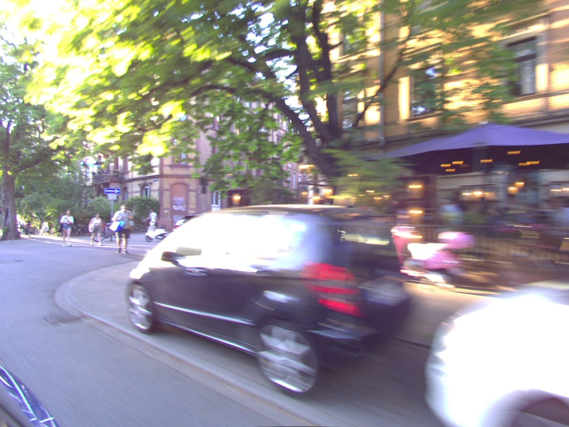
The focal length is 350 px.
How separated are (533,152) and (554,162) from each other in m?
0.70

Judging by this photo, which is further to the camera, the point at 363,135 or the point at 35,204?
the point at 35,204

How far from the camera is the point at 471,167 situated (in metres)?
11.6

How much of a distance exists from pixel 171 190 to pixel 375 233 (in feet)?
92.5

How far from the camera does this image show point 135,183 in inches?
1271

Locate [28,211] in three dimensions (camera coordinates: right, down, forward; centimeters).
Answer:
(-2004, -12, 2880)

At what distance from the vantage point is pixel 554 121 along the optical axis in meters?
11.3

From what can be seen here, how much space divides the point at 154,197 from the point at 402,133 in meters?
21.8

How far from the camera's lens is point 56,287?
784 centimetres

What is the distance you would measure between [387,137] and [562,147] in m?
7.21

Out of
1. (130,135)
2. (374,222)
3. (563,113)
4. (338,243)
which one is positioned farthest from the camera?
(563,113)

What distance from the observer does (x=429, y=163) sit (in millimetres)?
11303

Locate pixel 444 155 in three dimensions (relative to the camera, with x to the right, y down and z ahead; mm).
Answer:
(4574, -1610, 9946)

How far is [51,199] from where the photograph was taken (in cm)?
2801

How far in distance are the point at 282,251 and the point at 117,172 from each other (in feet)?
111

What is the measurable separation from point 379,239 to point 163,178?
92.9ft

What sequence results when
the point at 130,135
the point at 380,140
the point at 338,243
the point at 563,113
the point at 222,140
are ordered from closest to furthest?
the point at 338,243 < the point at 130,135 < the point at 563,113 < the point at 222,140 < the point at 380,140

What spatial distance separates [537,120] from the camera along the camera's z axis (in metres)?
11.5

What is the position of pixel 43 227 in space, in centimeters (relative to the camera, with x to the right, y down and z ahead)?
(-1744, 102, 2657)

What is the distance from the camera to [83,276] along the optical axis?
365 inches

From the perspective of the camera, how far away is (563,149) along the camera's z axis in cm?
900

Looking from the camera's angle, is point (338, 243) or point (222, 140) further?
point (222, 140)
